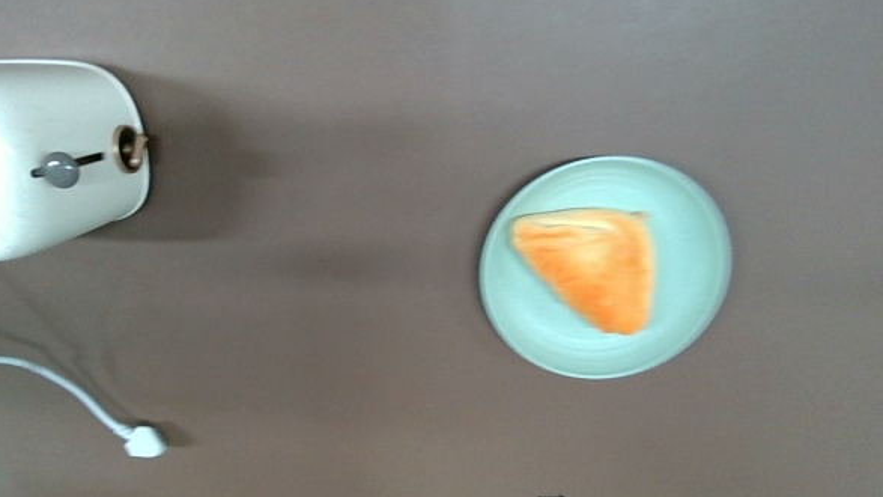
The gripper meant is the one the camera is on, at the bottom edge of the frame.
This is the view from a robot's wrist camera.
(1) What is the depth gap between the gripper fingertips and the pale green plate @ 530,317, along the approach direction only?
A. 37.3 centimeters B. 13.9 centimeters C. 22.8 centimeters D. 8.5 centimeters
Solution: A
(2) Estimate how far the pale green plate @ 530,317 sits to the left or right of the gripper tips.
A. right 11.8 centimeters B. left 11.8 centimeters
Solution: A
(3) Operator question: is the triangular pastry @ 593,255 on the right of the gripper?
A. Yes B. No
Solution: A
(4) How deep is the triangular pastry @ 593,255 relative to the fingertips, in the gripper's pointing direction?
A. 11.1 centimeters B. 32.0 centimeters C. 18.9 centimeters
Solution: B
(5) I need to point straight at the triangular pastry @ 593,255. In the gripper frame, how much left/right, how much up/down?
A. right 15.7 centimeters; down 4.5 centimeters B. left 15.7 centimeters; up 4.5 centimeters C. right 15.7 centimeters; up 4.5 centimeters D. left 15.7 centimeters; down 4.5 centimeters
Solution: C
